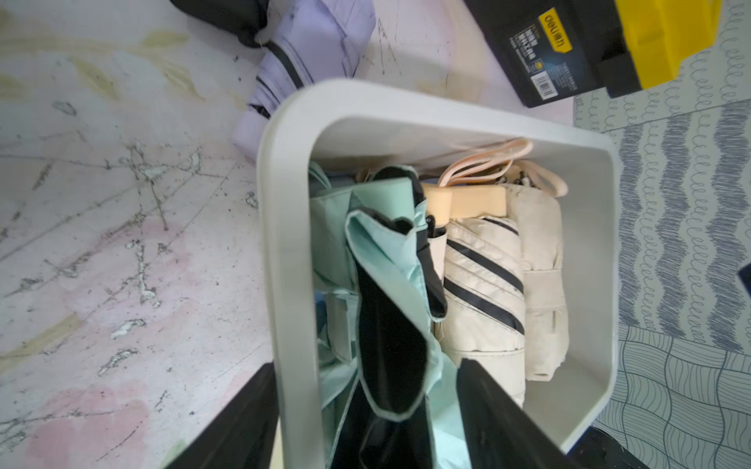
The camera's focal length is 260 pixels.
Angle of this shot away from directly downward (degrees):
33
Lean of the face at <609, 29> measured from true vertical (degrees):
11
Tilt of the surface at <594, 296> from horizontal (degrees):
84
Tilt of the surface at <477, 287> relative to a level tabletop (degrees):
38
